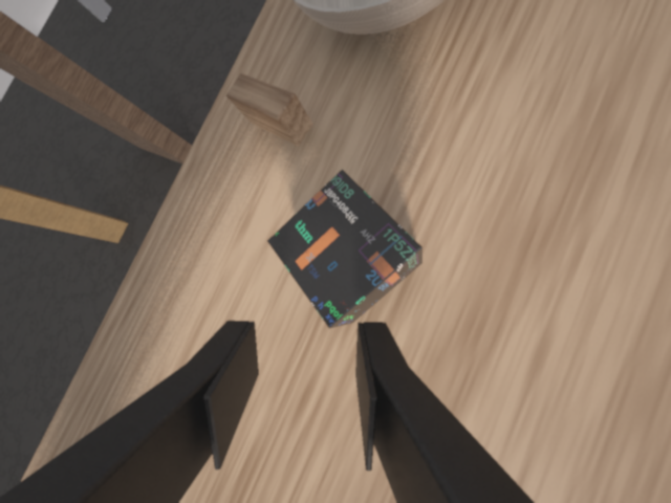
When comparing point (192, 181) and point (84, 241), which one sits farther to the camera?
point (84, 241)

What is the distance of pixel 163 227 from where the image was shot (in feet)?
0.875

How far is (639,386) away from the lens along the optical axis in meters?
0.127

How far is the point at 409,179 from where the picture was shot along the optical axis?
0.189 m

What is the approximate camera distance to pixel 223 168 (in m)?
0.256

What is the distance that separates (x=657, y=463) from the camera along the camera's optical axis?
0.119 meters

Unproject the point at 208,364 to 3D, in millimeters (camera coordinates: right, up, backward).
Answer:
(-36, -31, -69)

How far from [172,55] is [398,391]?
250.2cm

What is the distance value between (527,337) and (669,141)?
0.140 m

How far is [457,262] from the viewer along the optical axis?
16.6 cm

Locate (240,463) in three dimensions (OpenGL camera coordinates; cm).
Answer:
(-7.1, -15.9, -18.5)

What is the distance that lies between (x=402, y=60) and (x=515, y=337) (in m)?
0.232

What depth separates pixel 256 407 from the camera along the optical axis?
0.191m

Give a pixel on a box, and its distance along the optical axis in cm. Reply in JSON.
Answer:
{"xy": [345, 250], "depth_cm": 13.9}

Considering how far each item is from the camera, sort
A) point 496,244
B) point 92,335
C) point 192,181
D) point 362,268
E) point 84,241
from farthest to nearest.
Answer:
point 84,241
point 92,335
point 192,181
point 496,244
point 362,268

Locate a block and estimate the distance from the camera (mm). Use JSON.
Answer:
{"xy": [271, 108], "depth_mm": 199}

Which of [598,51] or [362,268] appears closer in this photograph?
[362,268]

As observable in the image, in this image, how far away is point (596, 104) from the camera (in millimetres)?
159

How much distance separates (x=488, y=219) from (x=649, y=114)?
10.8 cm
